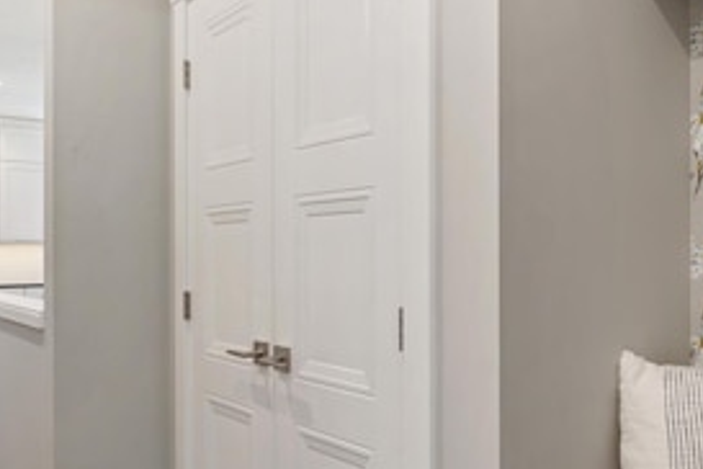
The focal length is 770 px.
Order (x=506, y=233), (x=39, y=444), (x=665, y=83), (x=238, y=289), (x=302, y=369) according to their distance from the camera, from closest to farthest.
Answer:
(x=506, y=233), (x=665, y=83), (x=302, y=369), (x=238, y=289), (x=39, y=444)

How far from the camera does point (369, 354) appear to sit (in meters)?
1.66

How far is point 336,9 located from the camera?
181 centimetres

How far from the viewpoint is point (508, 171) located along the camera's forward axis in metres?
1.33

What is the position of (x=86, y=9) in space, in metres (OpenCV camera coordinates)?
(-0.77, -0.68, 2.58)

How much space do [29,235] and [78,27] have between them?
608cm

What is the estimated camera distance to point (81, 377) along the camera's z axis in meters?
2.54

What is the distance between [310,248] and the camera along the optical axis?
1.88 m

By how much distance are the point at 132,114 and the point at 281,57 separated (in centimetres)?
81

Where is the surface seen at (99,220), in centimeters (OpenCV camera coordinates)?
(-74, -4, 258)

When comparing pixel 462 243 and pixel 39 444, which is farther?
pixel 39 444

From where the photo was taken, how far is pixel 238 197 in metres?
2.24

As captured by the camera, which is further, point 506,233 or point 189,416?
point 189,416

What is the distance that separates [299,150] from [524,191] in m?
0.72

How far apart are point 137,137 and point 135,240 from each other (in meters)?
0.33

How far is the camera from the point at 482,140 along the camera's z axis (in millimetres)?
1356

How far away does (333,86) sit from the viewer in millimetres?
1807

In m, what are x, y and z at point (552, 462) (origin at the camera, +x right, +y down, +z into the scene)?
(0.38, 0.43, 1.37)

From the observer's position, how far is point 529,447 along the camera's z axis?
1.34m

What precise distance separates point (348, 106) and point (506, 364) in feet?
2.37

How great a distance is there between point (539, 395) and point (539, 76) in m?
0.59

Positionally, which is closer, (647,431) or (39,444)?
(647,431)

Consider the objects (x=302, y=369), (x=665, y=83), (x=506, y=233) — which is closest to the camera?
(x=506, y=233)
